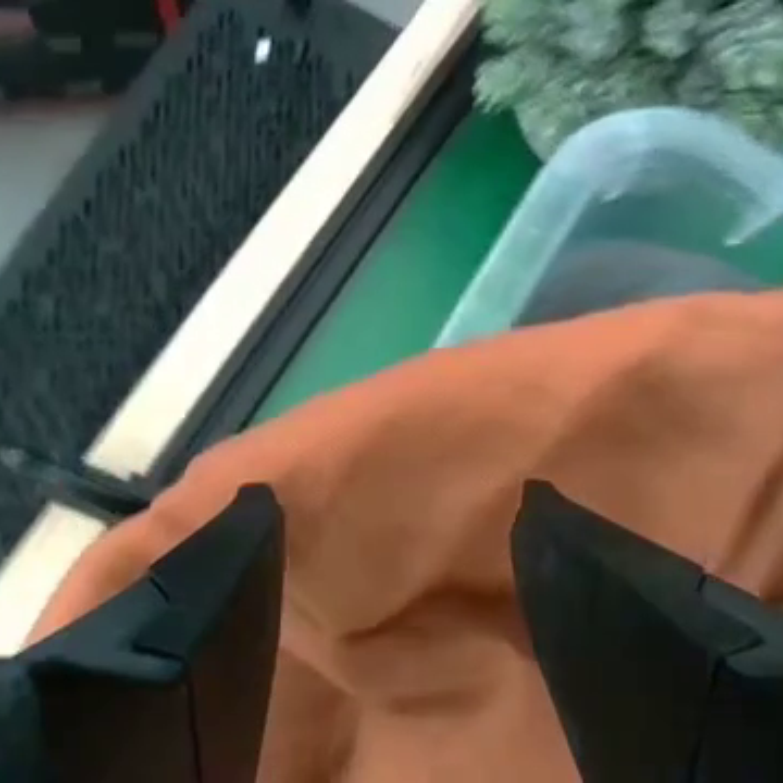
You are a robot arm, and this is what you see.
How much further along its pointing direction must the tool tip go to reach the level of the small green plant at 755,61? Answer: about 5.0 inches
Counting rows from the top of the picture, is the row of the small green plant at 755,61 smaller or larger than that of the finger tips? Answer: smaller
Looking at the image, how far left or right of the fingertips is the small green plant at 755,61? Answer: right 4.4 inches
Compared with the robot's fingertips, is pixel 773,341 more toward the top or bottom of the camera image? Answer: top
